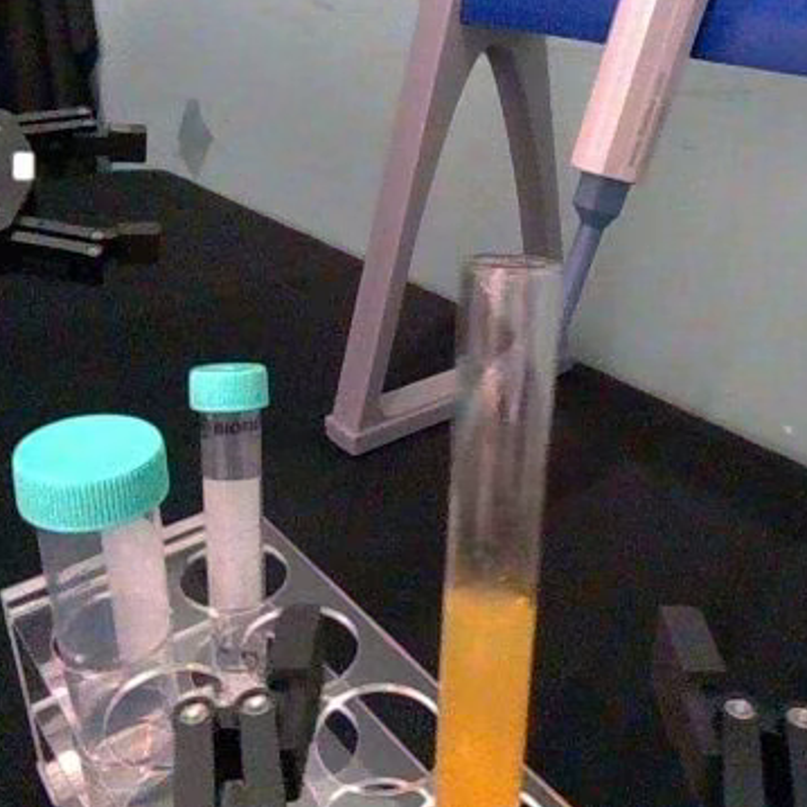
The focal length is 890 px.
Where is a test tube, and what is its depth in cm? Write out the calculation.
Position in the image: (226, 393)
Edges: (228, 364), (228, 612)
Size in pixels = 612 − 364 = 248 px
Physical size ≈ 7.0 cm
Depth = focal length × physical size / size in pixels = 890 × 7.0 / 248 = 25.1 cm
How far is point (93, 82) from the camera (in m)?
0.975
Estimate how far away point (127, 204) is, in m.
0.800
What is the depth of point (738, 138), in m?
0.442
